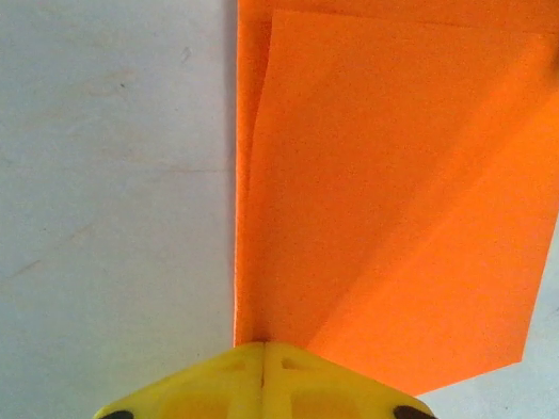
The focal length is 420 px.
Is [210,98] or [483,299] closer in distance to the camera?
[210,98]

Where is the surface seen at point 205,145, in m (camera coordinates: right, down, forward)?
(-0.013, -0.011, 0.071)

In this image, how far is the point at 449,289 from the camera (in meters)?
0.109

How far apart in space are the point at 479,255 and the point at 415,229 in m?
0.025

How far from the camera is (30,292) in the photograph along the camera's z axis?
0.217 feet

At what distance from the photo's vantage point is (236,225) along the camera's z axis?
0.257 ft

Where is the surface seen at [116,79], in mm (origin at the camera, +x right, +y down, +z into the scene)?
(-25, -20, 62)

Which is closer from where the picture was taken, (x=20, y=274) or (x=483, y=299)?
(x=20, y=274)

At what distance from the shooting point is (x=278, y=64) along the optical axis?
2.81 inches

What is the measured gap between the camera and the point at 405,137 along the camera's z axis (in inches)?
3.44

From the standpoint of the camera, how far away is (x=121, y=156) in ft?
0.215

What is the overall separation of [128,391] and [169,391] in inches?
0.68

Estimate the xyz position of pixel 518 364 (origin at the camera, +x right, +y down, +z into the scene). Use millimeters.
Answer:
(76, 49, 137)

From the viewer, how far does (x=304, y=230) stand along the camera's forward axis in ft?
0.276

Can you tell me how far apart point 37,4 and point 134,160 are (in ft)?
0.083

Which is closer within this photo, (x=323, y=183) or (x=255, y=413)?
(x=255, y=413)

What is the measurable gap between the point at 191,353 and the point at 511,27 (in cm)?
9.5

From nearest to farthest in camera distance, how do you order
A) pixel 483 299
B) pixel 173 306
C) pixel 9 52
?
pixel 9 52 → pixel 173 306 → pixel 483 299

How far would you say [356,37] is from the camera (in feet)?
0.249

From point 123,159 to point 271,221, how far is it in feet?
0.096

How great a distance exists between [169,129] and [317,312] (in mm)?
51

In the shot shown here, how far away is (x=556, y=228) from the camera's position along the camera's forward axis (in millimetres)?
122

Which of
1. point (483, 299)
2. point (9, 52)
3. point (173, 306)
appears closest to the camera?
point (9, 52)
